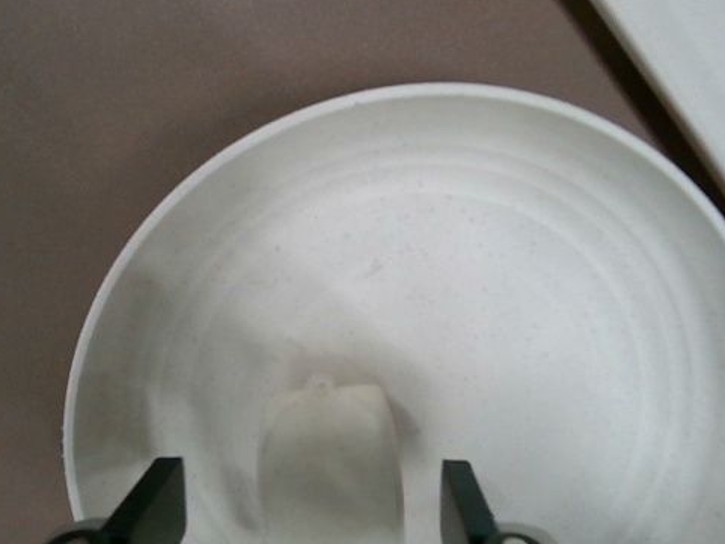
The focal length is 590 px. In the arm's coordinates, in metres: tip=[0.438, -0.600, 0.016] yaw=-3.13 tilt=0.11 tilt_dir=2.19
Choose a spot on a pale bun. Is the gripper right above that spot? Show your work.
Pale bun: at (332, 513)
Going straight down, the gripper lands at: (311, 506)
Error right in the picture ≈ 0.005 m
Error up in the picture ≈ 0.007 m
Picture right, in the arm's axes = (cos(yaw), sin(yaw)) = (cos(-3.13), sin(-3.13)) = (-1.000, -0.012)
Picture up, in the arm's axes = (-sin(yaw), cos(yaw)) = (0.012, -1.000)
Move = error right × picture right + error up × picture up = 0.005 × (-1.000, -0.012) + 0.007 × (0.012, -1.000) = (-0.005, -0.007) m
Target = tip + move = (0.438, -0.600) + (-0.005, -0.007) = (0.433, -0.607) m
Distance to move = √((-0.005)² + (-0.007)²) = 0.009 m
Lined up (within 0.02 m)? 0.009 < 0.02, so yes
